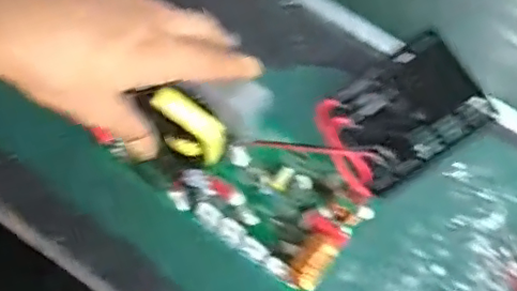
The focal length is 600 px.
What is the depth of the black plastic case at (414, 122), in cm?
39.8
